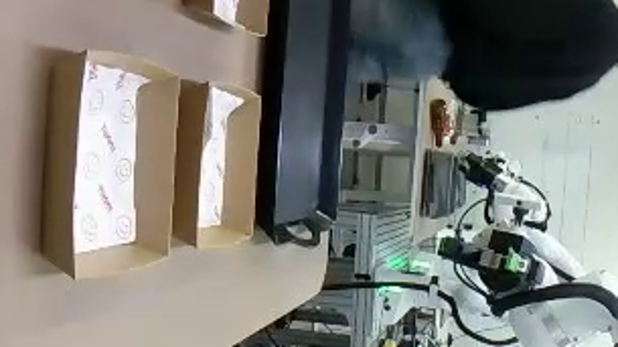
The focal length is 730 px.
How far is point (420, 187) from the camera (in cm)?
270.2
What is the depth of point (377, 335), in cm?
257.6
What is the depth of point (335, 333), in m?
2.625
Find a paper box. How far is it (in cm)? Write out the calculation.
Position in the image: (232, 159)
Edges: (211, 247), (221, 83)
Span in pixels = √((221 - 211)² + (247 - 83)²) = 164 px
Physical span ≈ 15.4 cm
Depth = focal length × physical span / span in pixels = 730 × 15.4 / 164 = 68.5 cm
